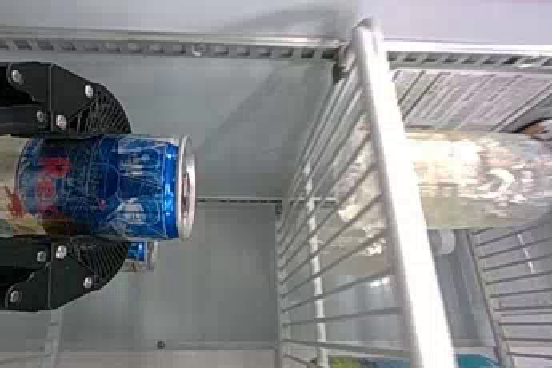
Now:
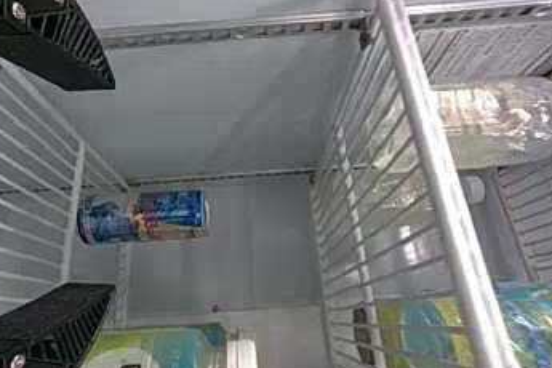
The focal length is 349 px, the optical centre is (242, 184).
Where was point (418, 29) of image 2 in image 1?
[396, 67]
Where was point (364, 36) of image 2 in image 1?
[337, 68]
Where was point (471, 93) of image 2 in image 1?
[450, 147]
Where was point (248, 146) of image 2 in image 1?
[211, 171]
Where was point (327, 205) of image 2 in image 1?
[291, 240]
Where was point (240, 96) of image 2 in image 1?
[200, 119]
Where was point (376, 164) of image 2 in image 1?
[341, 212]
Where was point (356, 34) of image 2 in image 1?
[328, 65]
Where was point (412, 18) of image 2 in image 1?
[390, 54]
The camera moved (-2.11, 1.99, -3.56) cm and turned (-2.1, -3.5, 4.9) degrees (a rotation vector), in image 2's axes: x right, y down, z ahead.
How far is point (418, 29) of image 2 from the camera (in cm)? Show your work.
Same point in image 1: (396, 67)
Lens distortion: small
Without the rotation = (396, 67) rotated by (2.1, 3.5, -4.9) degrees = (413, 35)
Shift in y = 35 − 29 = 6 px, too small to triangulate
Depth ≈ 26.7 cm
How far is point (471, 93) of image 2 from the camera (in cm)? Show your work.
Same point in image 1: (450, 147)
Lens distortion: small
Without the rotation = (450, 147) rotated by (2.1, 3.5, -4.9) degrees = (477, 113)
Shift in y = 113 − 93 = 20 px
Pixels from centre = 113 − 184 = -71 px
Depth = (focal length × move down − pixels from centre × move ahead) / shift = (349 × 1.99 − (-71) × (-3.56)) / 20 = (694.51 − 252.76) / 20 = 441.75 / 20 = 22.1 cm
